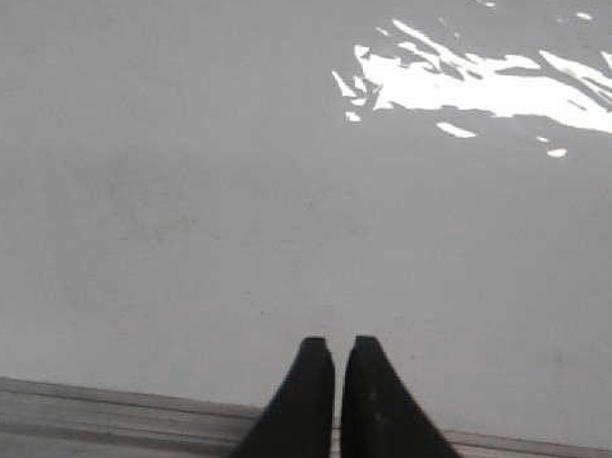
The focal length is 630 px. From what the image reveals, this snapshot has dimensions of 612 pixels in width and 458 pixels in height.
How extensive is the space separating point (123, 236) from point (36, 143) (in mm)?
34

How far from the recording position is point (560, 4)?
0.592 ft

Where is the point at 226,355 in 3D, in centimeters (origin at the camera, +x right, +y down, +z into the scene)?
(-2.0, 3.2, 16.4)

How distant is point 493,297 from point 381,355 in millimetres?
76

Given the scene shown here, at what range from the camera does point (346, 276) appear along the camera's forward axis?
0.17m

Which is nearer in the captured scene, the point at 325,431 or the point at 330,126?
the point at 325,431

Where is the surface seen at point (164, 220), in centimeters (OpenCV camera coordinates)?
(-3.8, -0.2, 17.0)

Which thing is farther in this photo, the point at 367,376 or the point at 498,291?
the point at 498,291

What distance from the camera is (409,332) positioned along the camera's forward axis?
0.543 feet

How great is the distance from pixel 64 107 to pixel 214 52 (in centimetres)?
4.2

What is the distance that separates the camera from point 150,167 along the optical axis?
171 millimetres

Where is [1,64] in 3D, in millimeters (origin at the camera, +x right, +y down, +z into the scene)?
(-80, -44, 171)

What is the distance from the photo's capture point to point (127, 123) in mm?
171

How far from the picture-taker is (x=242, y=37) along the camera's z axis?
17.1cm

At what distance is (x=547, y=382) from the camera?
164 millimetres

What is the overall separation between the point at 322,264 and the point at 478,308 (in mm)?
43

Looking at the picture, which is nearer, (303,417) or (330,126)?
(303,417)

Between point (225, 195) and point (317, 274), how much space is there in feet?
0.11

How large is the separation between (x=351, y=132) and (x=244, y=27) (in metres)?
0.04

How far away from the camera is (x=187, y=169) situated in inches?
6.72

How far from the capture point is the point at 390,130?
0.17m
